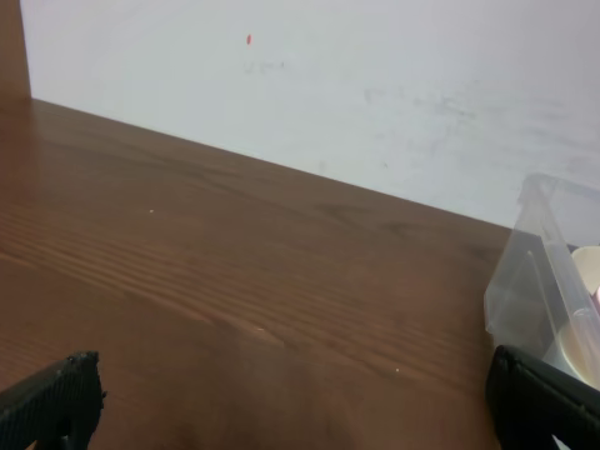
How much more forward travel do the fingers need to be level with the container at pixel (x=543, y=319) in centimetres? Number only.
14.9

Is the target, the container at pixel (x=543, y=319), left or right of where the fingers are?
right

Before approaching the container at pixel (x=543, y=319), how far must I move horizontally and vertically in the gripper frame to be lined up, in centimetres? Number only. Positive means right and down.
(17.6, 10.6)

